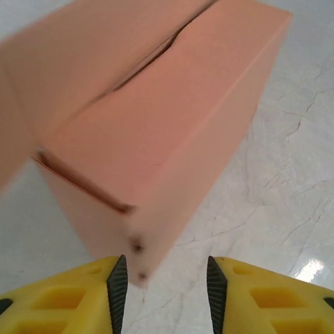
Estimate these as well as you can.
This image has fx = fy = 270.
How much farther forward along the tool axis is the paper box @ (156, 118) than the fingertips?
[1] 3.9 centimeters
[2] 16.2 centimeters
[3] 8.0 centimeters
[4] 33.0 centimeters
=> 1
